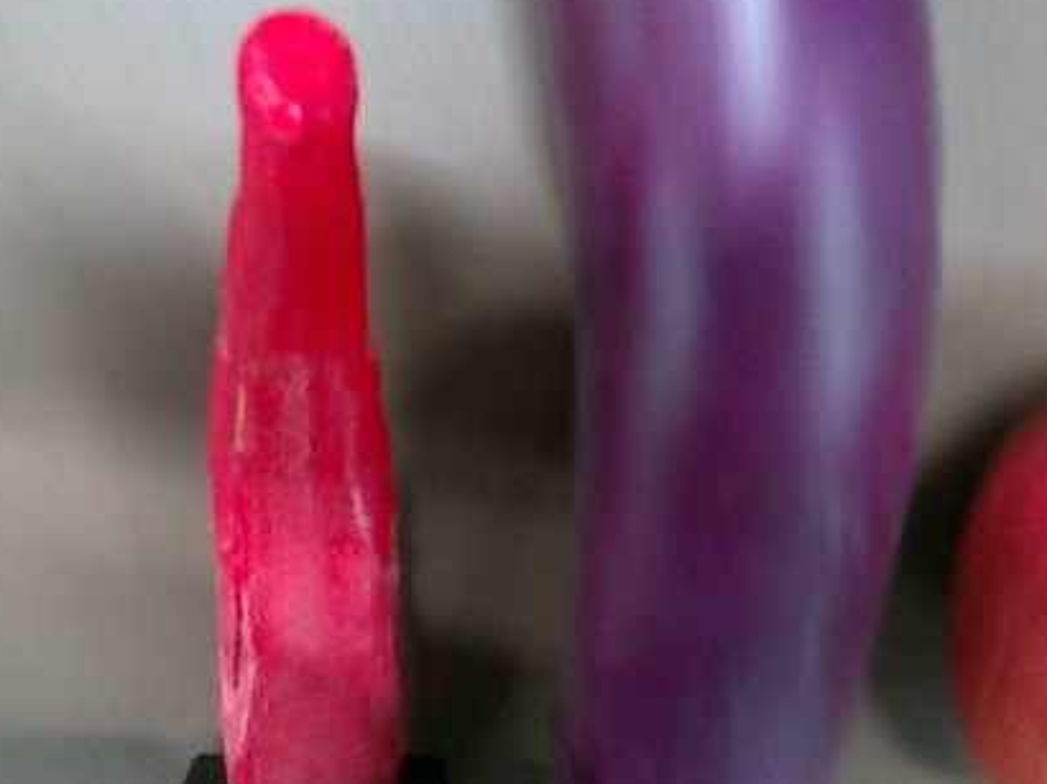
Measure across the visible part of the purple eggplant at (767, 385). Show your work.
Real span ≈ 4.2 cm
Edges: (581, 391), (923, 381)
Span in pixels = √((923 − 581)² + (391 − 381)²) = 342 px
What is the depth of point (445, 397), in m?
0.147
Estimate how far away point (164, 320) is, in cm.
14.4
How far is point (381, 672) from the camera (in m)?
0.130
